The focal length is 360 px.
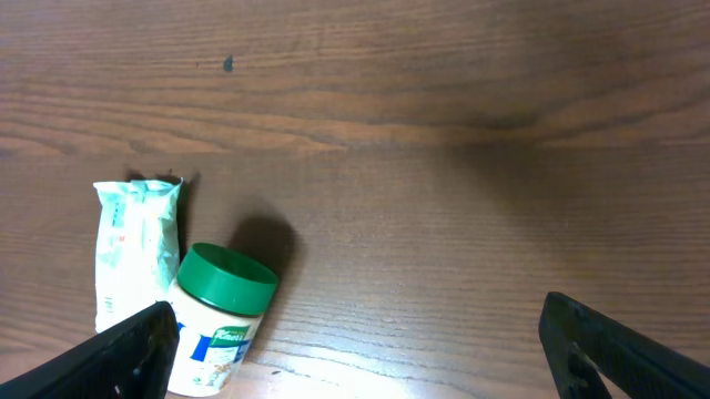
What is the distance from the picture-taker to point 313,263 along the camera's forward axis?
280 millimetres

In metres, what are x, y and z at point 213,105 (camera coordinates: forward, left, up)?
(0.322, 0.124, 0.083)

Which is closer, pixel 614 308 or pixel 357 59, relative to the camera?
pixel 614 308

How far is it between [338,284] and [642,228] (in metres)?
0.211

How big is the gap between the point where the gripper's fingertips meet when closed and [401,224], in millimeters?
180

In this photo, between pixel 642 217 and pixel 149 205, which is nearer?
pixel 642 217

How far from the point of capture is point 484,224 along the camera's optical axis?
25.8 cm

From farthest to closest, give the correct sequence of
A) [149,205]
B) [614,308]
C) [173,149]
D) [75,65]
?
[75,65] → [173,149] → [149,205] → [614,308]

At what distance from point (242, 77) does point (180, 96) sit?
0.208 ft

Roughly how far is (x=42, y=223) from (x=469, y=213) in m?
0.390

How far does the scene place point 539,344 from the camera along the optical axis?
9.39 inches

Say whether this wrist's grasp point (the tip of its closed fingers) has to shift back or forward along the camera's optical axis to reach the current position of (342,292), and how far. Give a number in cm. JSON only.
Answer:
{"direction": "forward", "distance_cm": 17.7}

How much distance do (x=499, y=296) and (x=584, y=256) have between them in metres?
0.062

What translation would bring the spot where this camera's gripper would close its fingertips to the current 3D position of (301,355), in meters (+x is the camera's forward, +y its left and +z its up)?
(0.176, 0.038, -0.084)

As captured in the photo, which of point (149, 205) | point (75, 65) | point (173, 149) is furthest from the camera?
point (75, 65)

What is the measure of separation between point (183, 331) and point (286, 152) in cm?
15.2

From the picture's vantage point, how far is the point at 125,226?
29.2cm

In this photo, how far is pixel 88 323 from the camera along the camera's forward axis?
313 millimetres

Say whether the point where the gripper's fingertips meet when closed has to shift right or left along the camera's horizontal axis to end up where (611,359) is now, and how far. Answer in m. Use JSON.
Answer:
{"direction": "right", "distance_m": 0.051}

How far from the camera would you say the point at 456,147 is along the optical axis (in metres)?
0.271

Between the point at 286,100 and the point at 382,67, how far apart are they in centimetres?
8.5

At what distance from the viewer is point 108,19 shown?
367 mm

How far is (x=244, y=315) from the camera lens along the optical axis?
236 mm

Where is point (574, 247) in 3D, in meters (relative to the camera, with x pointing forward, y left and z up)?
(0.243, -0.152, -0.034)

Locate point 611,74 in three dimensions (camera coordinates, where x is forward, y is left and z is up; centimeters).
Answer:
(25.6, -18.7, 8.8)

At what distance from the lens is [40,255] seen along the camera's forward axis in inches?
13.23
